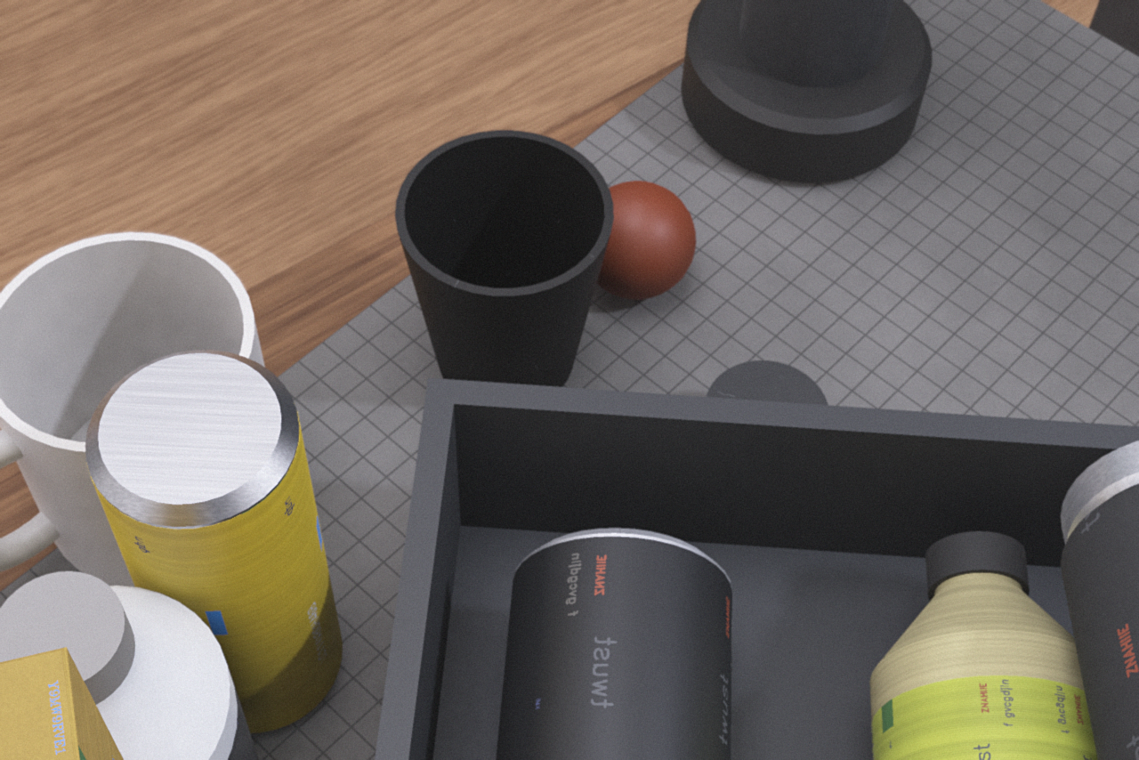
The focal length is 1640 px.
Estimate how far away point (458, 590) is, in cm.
53.0
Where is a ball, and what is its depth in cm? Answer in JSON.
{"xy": [646, 241], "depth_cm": 57.2}
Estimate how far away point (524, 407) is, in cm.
48.5
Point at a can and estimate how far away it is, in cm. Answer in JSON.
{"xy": [223, 520], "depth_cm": 39.8}
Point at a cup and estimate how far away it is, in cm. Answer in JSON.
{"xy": [504, 240], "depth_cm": 57.5}
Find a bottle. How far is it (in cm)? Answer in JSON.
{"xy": [981, 667], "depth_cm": 44.8}
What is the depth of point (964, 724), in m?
0.440
